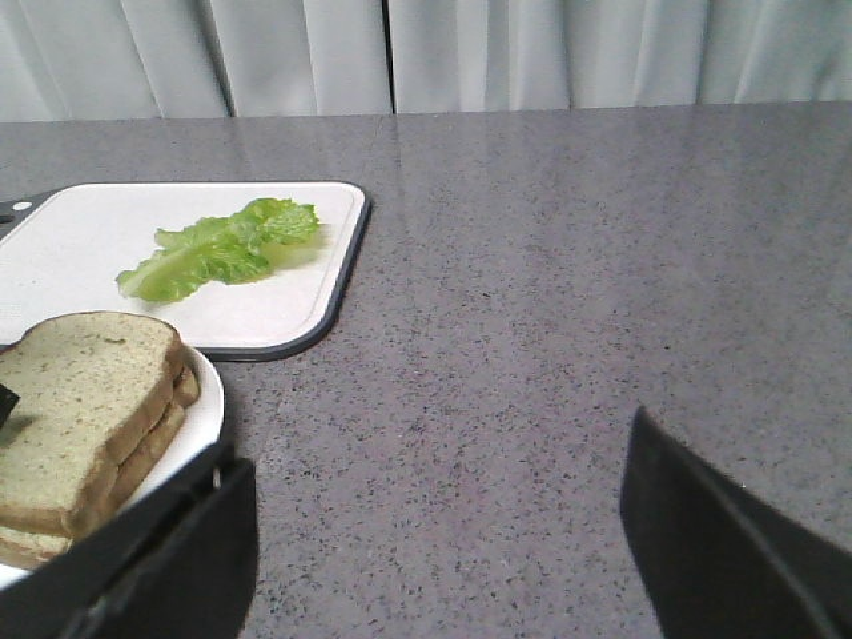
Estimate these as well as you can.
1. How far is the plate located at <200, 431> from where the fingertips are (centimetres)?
Around 28.1 cm
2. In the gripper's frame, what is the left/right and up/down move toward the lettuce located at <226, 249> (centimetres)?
15.3 cm left / 6.5 cm down
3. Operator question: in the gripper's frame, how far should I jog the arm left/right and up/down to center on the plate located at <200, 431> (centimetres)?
12.7 cm left / 12.3 cm down
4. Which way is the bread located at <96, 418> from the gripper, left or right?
Left
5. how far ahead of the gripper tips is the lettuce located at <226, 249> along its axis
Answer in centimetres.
Around 38.1 cm
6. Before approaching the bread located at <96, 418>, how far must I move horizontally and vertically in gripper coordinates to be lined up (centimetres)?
16.9 cm left / 10.1 cm down
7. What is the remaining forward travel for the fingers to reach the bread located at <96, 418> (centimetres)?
Around 19.4 cm
